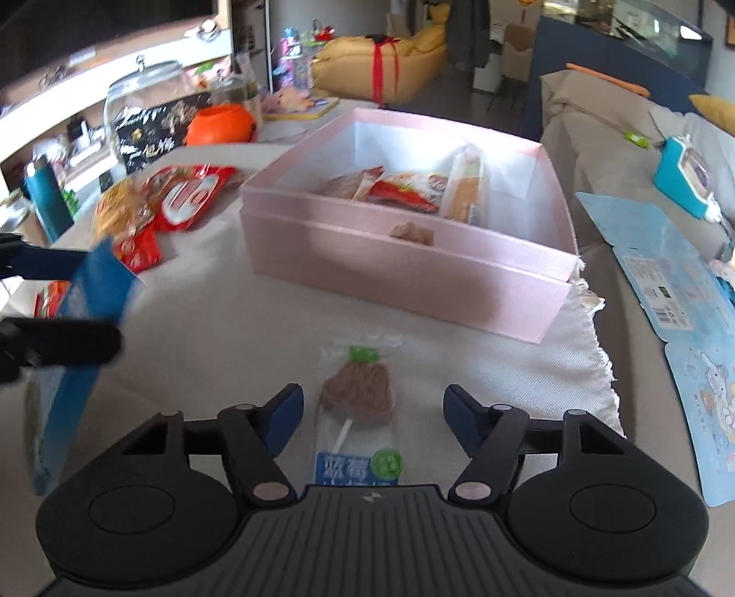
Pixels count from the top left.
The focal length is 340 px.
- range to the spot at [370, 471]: 13.8 cm.
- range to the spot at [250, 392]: 16.8 cm.
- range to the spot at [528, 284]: 16.7 cm.
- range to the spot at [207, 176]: 29.8 cm.
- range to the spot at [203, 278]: 22.5 cm.
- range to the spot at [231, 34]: 163.1 cm.
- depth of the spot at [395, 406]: 16.5 cm.
